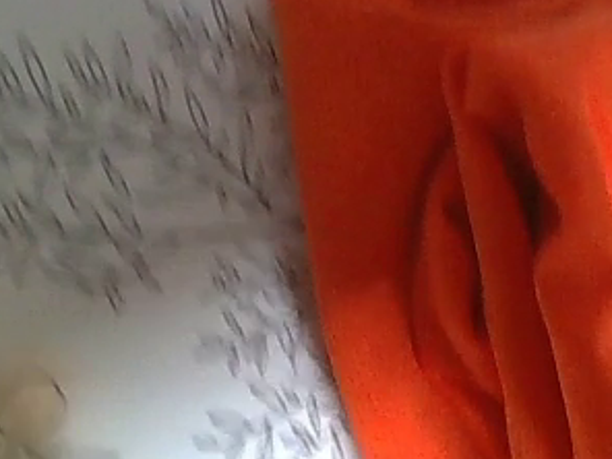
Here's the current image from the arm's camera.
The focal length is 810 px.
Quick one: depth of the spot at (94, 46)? approx. 11 centimetres
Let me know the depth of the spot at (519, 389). approx. 11 centimetres
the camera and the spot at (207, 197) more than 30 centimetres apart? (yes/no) no
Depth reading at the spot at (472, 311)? approx. 12 centimetres
